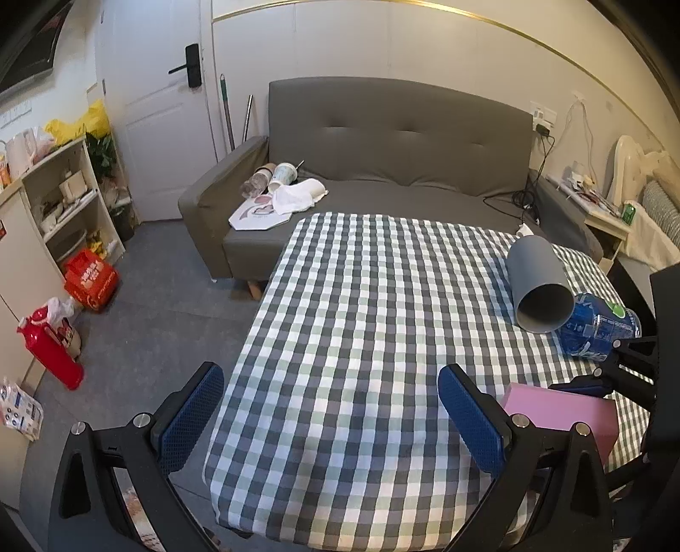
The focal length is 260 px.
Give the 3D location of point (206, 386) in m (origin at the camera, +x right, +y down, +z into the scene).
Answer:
(-0.047, 0.037, 0.087)

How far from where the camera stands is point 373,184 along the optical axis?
0.967 meters

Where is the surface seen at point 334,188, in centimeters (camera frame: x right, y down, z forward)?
(1.6, -38.7, 93.7)

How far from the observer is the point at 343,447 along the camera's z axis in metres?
0.159

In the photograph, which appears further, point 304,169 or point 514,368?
point 304,169

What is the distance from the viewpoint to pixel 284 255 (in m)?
0.312

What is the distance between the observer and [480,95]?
75.6 centimetres

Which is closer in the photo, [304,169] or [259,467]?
[259,467]

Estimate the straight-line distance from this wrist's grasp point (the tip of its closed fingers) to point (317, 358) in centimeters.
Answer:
8.6

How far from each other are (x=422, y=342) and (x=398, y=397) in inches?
2.34

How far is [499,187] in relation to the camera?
0.907m

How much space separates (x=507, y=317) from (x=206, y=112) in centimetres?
143.0

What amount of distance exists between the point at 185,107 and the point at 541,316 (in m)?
1.566

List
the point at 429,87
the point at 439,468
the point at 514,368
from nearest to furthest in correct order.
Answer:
the point at 439,468 < the point at 514,368 < the point at 429,87

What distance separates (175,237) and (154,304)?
530 millimetres

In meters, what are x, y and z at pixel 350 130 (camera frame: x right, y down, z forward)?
(0.081, -0.641, 0.902)

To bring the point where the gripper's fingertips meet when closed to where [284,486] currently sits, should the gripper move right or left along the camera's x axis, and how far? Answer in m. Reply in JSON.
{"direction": "left", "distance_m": 0.031}

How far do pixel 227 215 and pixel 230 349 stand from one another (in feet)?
1.482

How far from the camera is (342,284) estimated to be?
0.904 feet

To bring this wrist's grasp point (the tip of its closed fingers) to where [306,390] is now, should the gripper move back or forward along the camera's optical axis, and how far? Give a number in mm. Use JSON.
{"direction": "forward", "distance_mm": 60}

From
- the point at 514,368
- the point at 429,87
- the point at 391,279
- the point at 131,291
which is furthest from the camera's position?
the point at 131,291

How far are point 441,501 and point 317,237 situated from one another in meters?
0.317

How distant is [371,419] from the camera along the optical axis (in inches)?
6.84

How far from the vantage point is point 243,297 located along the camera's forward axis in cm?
99.4

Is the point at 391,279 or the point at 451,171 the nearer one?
the point at 391,279

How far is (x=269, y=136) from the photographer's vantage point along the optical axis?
959 millimetres

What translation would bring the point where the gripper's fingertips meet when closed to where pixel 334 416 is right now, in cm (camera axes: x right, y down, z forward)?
(0.3, 5.7, 4.5)
